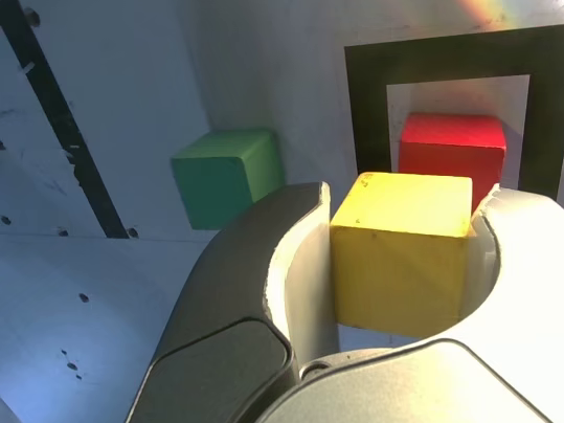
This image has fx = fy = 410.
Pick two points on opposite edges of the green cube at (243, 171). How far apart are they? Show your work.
Actual size ~ 5.4 cm
Endpoints: (180, 192), (280, 159)
Size in the image = sqrt((280 - 180)**2 + (192 - 159)**2) = 105 px
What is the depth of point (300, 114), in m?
0.206
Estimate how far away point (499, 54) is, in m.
0.170
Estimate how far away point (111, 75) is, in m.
0.221
